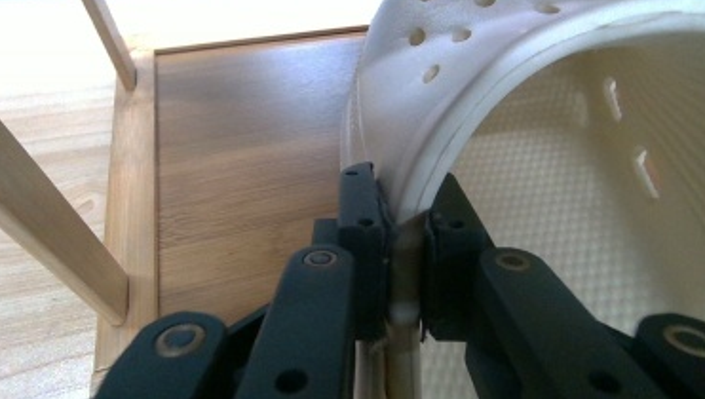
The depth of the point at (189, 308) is 16.0 centimeters.
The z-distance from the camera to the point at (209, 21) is 27.8 centimeters.
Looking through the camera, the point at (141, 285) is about 16.2 centimeters away.
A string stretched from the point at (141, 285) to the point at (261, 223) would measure 5.3 centimeters.
